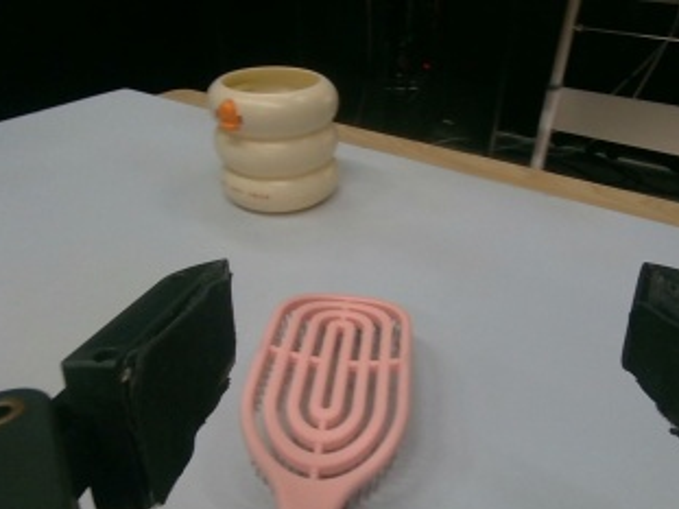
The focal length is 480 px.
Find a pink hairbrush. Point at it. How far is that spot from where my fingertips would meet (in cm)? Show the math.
Where the fingertips would meet: at (419, 289), depth ≈ 11.2 cm
Pink hairbrush: at (326, 407), depth ≈ 21.1 cm
Forward = object depth − fingertip depth = 21.1 − 11.2 = 9.9 cm
Right of the fingertips ≈ -3.3 cm
Down from the fingertips ≈ 5.8 cm
Total distance = √(forward² + right² + down²) = √(9.9² + (-3.3)² + 5.8²) = 11.9 cm
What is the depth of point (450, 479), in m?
0.212
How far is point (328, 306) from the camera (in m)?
0.260
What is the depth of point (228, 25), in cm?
133.5
